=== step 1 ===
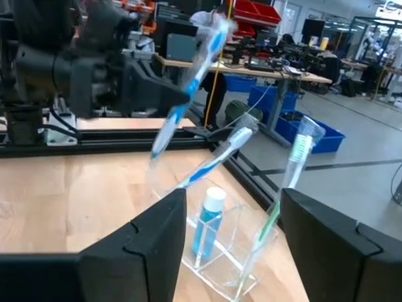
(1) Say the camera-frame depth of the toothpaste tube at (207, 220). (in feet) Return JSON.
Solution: {"result_ft": 1.0}
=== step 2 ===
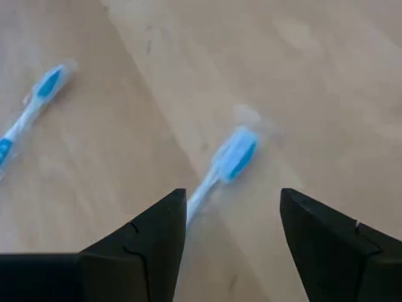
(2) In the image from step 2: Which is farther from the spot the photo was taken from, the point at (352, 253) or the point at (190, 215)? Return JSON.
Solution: {"result": "point at (190, 215)"}
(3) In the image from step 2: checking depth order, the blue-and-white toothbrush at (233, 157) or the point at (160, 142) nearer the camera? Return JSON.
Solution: {"result": "blue-and-white toothbrush at (233, 157)"}
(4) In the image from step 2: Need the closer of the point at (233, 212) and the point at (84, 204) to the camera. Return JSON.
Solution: {"result": "point at (233, 212)"}
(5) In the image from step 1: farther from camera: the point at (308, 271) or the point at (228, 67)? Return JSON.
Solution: {"result": "point at (228, 67)"}
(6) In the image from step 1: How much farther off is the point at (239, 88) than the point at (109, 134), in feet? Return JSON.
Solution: {"result_ft": 10.6}
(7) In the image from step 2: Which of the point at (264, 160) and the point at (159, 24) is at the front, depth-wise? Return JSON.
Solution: {"result": "point at (264, 160)"}
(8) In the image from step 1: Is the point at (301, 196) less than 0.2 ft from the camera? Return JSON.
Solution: {"result": false}
